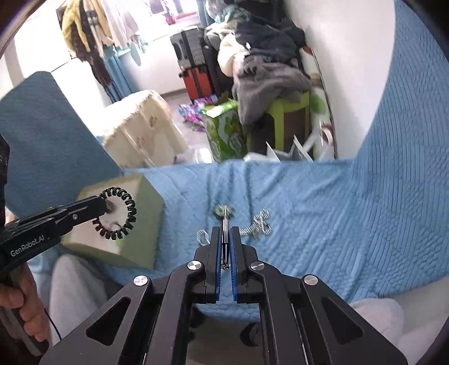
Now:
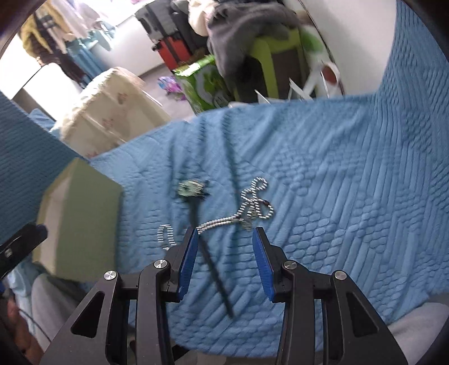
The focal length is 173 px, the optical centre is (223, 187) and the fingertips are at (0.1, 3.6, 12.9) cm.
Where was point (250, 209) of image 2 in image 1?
[258, 228]
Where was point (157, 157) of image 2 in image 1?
[195, 185]
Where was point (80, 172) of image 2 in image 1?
[143, 181]
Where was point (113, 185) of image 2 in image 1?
[159, 198]
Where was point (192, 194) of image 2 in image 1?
[224, 214]
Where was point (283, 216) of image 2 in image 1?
[276, 233]
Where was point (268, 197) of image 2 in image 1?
[269, 222]
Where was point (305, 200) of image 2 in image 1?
[289, 226]
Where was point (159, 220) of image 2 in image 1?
[197, 228]
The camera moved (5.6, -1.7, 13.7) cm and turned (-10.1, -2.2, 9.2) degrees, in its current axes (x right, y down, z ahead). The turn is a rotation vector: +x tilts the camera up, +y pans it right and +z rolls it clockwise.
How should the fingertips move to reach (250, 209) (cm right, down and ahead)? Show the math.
Same point in image 1: (258, 228)
Lens distortion: small
Corrected for the turn = (258, 228) rotated by (10.1, 2.2, -9.2) degrees = (268, 191)
Parallax in x = 268 - 250 = 18 px
Pixels from centre = 268 - 223 = 45 px
Depth = (focal length · move right - pixels from centre · move ahead) / parallax = (173 · 5.6 - 45 · 13.7) / 18 = (968.8 - 616.5) / 18 = 352.3 / 18 = 19.6 cm
Right of the camera = (x - centre x) · depth / focal length = (250 - 223) · 19.6 / 173 = 3.1 cm
Down from the camera = (y - centre y) · depth / focal length = (209 - 187) · 19.6 / 173 = 2.5 cm
Offset = (right, down, depth) - fingertips = (3.1, 2.5, 19.6) - (0.1, 3.6, 12.9) = (3.0, -1.1, 6.7) cm
Would the fingertips close on that exact spot? no
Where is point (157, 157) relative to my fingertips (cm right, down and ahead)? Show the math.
Same point in image 1: (195, 185)
Lens distortion: too large to triangulate
Depth ≈ 27.8 cm
Right of the camera ≈ -11.3 cm
Down from the camera ≈ -5.1 cm
Offset = (right, down, depth) - fingertips = (-11.3, -5.1, 27.8) - (0.1, 3.6, 12.9) = (-11.4, -8.7, 14.9) cm
Would the fingertips close on that exact spot? no
